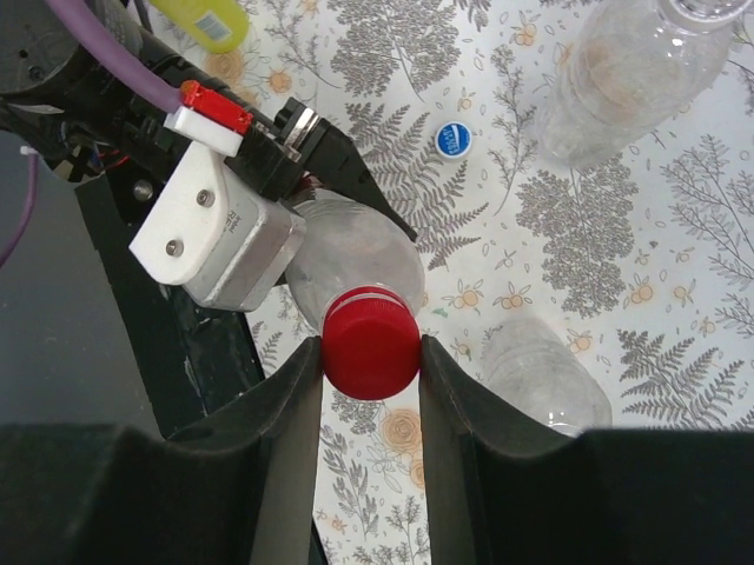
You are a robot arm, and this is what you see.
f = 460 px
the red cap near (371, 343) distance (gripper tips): 10 mm
